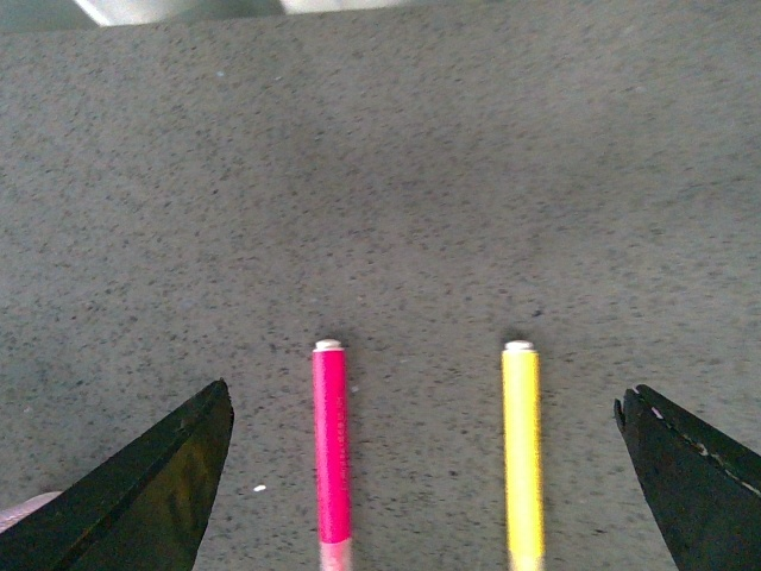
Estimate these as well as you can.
Moving straight along its axis, the tool tip reaches the level of the pink pen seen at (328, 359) after 0.119 metres.
The TCP must translate sideways to align with the pink pen, by 0.035 metres left.
